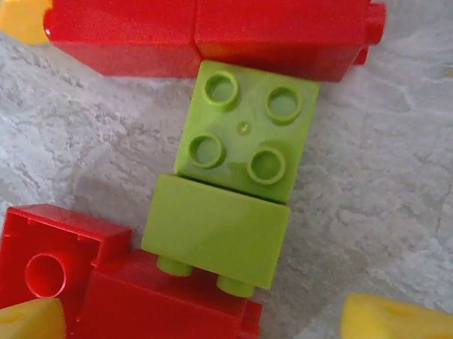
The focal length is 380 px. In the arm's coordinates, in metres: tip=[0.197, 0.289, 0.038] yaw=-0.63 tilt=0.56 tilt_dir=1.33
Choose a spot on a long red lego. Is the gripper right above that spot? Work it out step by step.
Long red lego: at (163, 337)
Where the gripper would land: (203, 314)
Gap right in the image ≈ -0.008 m
Gap up in the image ≈ -0.003 m
Image right, in the arm's axes = (cos(yaw), sin(yaw)) = (cos(-0.63), sin(-0.63)) = (0.808, -0.589)
Image up, in the arm's axes = (-sin(yaw), cos(yaw)) = (0.589, 0.808)
Move = gap right × image right + gap up × image up = -0.008 × (0.808, -0.589) + (-0.003) × (0.589, 0.808) = (-0.008, 0.002) m
Target = tip + move = (0.197, 0.289) + (-0.008, 0.002) = (0.189, 0.291) m
Distance to move = √((-0.008)² + 0.002²) = 0.008 m
Lined up (within 0.02 m)? 0.008 < 0.02, so yes
